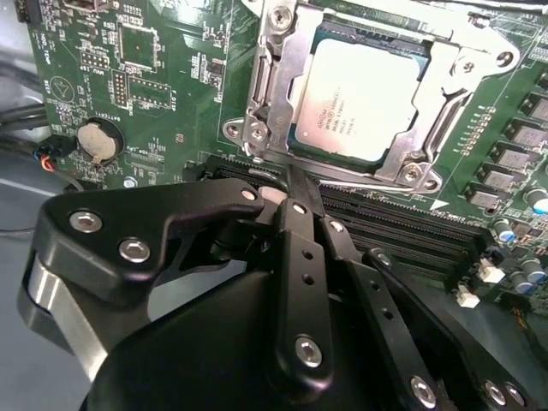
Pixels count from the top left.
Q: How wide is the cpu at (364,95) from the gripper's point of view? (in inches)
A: 1.7
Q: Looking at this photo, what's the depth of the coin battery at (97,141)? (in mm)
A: 168
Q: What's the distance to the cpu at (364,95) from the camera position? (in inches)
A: 5.2
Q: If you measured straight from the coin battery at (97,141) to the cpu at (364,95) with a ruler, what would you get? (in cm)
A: 12.9
